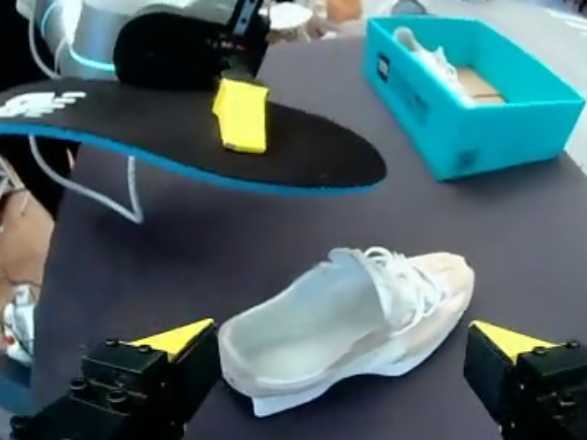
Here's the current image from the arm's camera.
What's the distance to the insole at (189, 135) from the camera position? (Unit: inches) About 6.1 inches.
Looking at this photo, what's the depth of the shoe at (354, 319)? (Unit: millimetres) Roughly 321 millimetres.
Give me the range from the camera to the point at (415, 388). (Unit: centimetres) About 32.4 centimetres.
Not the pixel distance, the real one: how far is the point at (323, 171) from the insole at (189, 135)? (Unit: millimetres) About 69 millimetres.
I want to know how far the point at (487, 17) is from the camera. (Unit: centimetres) Looks like 327.2 centimetres.
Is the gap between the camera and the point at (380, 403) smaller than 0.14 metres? no
